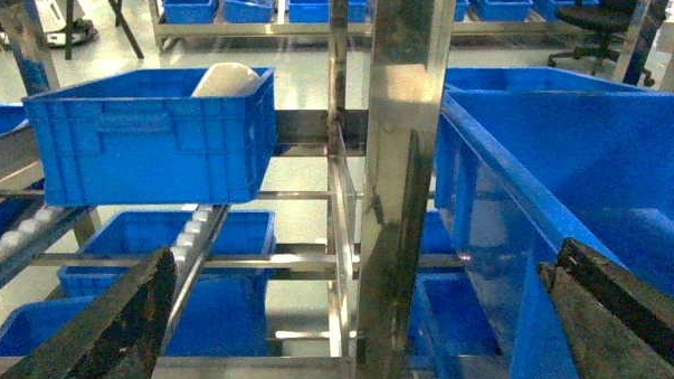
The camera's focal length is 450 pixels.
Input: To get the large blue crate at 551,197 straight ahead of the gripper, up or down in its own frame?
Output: Down
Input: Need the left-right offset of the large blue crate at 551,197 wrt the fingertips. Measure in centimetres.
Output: Right by 13.8 cm
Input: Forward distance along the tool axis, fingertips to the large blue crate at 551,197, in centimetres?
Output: Approximately 16.7 cm
